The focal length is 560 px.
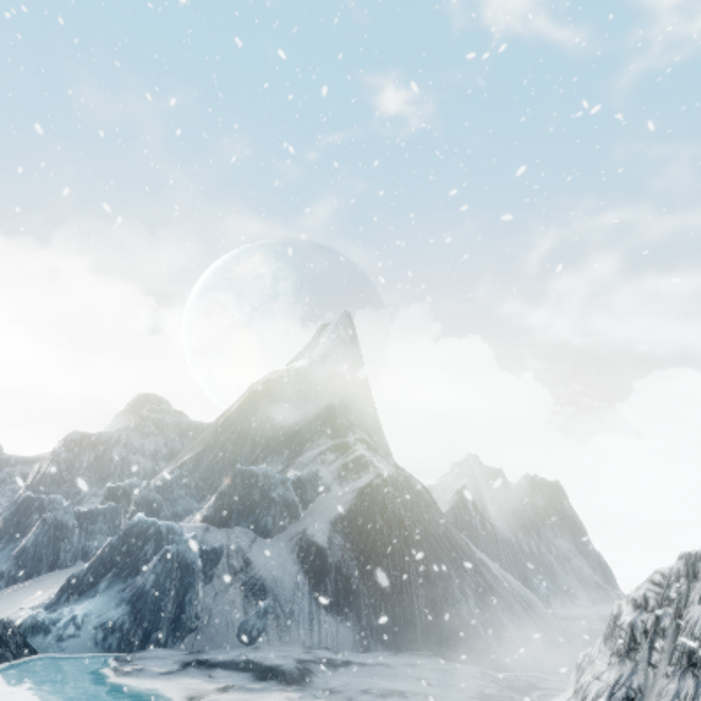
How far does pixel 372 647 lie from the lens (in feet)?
88.4

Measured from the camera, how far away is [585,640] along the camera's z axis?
36637 millimetres

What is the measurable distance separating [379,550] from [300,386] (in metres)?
29.4

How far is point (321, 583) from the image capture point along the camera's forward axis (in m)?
29.6

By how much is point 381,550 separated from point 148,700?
18.3 metres

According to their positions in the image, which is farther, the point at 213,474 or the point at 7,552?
the point at 213,474

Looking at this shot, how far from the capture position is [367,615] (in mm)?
28434

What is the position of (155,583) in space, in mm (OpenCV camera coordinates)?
(-9275, 11273, 25486)

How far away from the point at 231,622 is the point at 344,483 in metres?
15.5

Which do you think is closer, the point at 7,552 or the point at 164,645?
the point at 164,645

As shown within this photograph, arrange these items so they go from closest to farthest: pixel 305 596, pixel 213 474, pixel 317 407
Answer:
1. pixel 305 596
2. pixel 213 474
3. pixel 317 407

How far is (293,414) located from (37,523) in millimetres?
25278

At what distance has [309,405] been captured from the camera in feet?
183

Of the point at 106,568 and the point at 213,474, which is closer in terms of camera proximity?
the point at 106,568

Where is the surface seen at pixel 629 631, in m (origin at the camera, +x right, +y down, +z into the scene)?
(5.41, 5.63, 11.22)

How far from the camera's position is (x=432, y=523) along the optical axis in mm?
35679

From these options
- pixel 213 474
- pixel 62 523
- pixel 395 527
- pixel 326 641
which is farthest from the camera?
pixel 213 474

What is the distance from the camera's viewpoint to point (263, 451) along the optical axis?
51362 millimetres

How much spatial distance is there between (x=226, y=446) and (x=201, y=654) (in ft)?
105

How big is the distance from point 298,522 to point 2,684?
65.8 ft

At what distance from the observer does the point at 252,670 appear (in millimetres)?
18869

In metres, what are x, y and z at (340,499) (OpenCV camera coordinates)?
(-0.82, 10.41, 37.52)

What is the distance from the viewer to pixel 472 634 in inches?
1133
